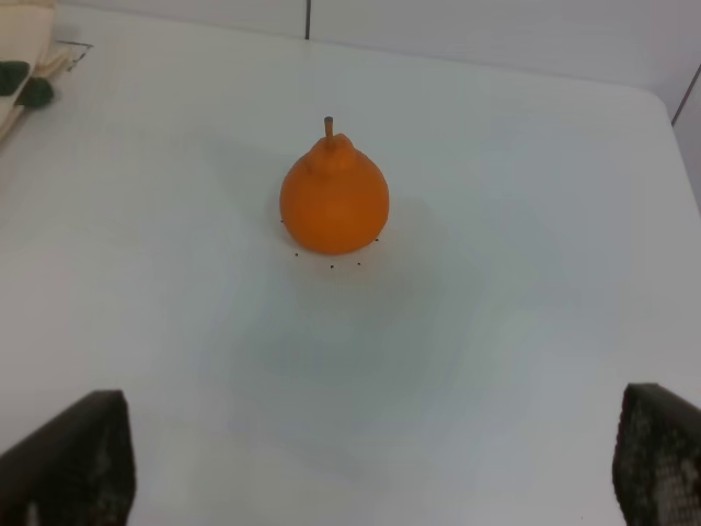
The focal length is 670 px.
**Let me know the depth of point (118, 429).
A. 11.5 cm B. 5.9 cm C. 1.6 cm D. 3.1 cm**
A

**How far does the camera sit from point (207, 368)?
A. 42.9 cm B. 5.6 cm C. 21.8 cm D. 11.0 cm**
A

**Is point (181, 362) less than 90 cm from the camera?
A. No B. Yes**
B

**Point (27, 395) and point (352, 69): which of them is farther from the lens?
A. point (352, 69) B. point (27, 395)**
A

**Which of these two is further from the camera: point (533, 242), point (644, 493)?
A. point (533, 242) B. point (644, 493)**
A

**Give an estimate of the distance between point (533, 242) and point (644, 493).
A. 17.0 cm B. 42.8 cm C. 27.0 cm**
B

